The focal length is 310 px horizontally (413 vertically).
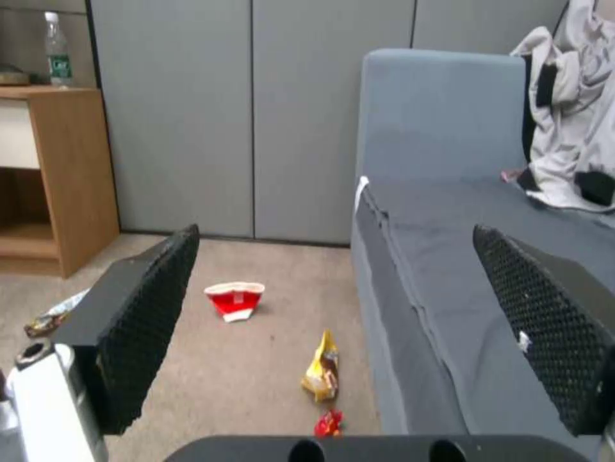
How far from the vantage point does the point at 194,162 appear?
4.239 ft

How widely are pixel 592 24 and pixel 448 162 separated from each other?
0.475 metres

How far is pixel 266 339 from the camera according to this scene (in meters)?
0.875

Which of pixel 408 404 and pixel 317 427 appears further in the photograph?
pixel 317 427

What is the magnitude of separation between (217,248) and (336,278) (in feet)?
1.636

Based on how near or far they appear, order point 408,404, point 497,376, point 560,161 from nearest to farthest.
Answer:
point 497,376 → point 408,404 → point 560,161

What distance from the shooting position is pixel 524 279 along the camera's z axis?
0.299 ft

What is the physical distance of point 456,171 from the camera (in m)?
1.027

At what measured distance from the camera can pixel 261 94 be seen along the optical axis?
1.205 m

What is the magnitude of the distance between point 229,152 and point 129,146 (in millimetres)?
414

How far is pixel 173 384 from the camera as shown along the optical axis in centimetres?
72.4

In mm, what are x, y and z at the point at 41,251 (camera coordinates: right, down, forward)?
(-915, 62, 1065)

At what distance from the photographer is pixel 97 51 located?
1.167m

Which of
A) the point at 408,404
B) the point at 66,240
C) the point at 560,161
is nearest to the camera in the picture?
the point at 408,404

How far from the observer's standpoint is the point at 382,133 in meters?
1.029

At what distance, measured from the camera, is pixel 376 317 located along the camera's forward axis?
570mm

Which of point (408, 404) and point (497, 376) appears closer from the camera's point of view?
point (497, 376)

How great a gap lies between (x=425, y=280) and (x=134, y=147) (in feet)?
4.098

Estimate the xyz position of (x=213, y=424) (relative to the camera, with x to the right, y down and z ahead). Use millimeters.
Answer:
(-199, 310, 650)

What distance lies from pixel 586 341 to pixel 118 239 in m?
1.506

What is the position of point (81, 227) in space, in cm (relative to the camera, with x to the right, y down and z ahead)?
(-80.2, 0.0, 109.5)

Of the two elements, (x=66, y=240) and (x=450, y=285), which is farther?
(x=66, y=240)

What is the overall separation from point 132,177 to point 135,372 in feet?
4.672
